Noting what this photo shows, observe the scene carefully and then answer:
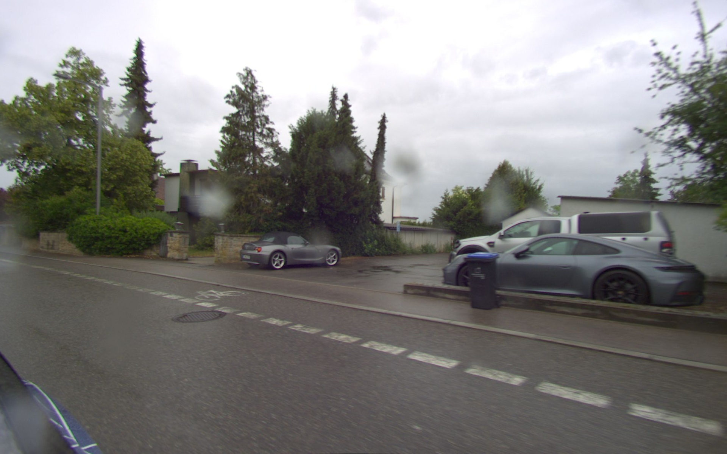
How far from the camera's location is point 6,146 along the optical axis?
1826cm

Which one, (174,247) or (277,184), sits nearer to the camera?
(277,184)

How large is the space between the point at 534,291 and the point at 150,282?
972 centimetres

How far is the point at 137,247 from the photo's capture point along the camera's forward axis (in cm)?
1854

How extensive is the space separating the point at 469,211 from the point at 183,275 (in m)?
18.1

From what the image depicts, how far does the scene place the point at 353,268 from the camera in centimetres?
1435

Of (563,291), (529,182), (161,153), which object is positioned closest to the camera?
(563,291)

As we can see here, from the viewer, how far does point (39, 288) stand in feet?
31.2

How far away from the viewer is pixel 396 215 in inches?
1453

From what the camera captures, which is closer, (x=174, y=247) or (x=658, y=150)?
(x=658, y=150)

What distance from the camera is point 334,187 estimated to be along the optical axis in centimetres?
1530

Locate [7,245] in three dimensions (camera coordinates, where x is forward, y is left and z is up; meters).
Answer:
(26.80, 24.88, -1.38)

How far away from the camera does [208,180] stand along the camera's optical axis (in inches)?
1105

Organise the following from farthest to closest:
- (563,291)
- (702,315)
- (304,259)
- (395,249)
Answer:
(395,249)
(304,259)
(563,291)
(702,315)

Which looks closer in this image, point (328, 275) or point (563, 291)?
point (563, 291)

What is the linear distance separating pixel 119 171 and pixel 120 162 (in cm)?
53

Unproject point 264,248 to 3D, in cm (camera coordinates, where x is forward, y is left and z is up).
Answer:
(1271, 315, -74)

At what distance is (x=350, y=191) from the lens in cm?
1562

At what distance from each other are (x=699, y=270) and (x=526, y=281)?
241 cm

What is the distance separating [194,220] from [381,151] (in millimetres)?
16797

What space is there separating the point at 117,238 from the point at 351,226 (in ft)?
37.4

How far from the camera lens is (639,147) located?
7701mm

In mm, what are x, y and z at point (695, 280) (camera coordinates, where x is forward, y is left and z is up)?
(5551, -4965, -782)
